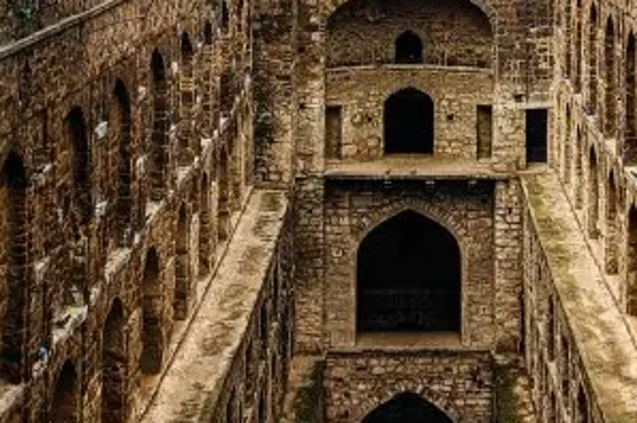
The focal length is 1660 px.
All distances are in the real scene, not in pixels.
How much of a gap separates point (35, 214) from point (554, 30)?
63.1 feet

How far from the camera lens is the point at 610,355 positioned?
19.9 m

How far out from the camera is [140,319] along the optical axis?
61.3 feet

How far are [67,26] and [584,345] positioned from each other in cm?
847

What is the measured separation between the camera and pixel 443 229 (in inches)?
1361

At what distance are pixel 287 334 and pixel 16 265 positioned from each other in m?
17.8

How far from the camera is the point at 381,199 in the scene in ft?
106

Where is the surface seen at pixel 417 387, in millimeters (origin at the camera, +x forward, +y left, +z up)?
(32203, -1935, -3440)

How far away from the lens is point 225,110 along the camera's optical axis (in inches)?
1079

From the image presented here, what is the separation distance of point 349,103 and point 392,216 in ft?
7.89

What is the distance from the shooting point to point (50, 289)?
14354 mm

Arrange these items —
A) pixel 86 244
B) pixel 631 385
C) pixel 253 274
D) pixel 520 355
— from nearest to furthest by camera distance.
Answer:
pixel 86 244 < pixel 631 385 < pixel 253 274 < pixel 520 355

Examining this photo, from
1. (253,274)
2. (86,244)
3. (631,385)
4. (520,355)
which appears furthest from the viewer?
(520,355)

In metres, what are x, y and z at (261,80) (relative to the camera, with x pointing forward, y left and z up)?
(31.98, 1.07, 2.51)

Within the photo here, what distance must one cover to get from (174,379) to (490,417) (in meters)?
13.3

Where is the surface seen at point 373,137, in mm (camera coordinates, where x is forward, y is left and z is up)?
(32908, -1082, 1459)

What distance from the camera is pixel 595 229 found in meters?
24.9

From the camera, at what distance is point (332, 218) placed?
106ft

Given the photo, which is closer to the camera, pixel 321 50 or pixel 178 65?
pixel 178 65

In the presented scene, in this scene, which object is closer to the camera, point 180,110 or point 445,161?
point 180,110

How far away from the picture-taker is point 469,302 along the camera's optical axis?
106ft

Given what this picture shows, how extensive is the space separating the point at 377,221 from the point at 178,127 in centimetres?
1105
